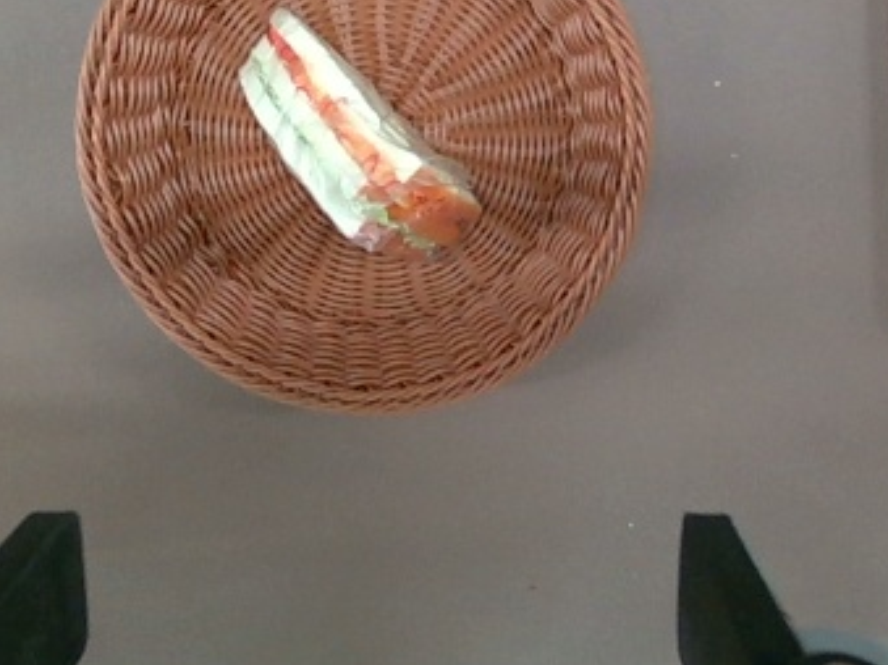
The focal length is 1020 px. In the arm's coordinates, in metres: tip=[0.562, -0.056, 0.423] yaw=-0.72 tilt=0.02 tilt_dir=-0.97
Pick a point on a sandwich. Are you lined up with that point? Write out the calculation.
Sandwich: at (354, 140)
Spot straight below the gripper: (420, 202)
Offset right in the image ≈ -0.029 m
Offset up in the image ≈ 0.029 m
Image right, in the arm's axes = (cos(yaw), sin(yaw)) = (cos(-0.72), sin(-0.72)) = (0.752, -0.659)
Image up, in the arm's axes = (-sin(yaw), cos(yaw)) = (0.659, 0.752)
Move = offset right × image right + offset up × image up = -0.029 × (0.752, -0.659) + 0.029 × (0.659, 0.752) = (-0.003, 0.041) m
Goal = tip + move = (0.562, -0.056) + (-0.003, 0.041) = (0.559, -0.015) m
Length of the move = √((-0.003)² + 0.041²) = 0.041 m
Lined up (within 0.02 m)? 0.041 ≥ 0.02, so no
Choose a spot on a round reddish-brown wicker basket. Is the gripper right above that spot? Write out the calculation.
Round reddish-brown wicker basket: at (187, 268)
Spot straight below the gripper: (420, 202)
Offset right in the image ≈ -0.129 m
Offset up in the image ≈ -0.048 m
Image right, in the arm's axes = (cos(yaw), sin(yaw)) = (cos(-0.72), sin(-0.72)) = (0.752, -0.659)
Image up, in the arm's axes = (-sin(yaw), cos(yaw)) = (0.659, 0.752)
Move = offset right × image right + offset up × image up = -0.129 × (0.752, -0.659) + (-0.048) × (0.659, 0.752) = (-0.129, 0.049) m
Goal = tip + move = (0.562, -0.056) + (-0.129, 0.049) = (0.433, -0.007) m
Length of the move = √((-0.129)² + 0.049²) = 0.138 m
Lined up (within 0.02 m)? 0.138 ≥ 0.02, so no
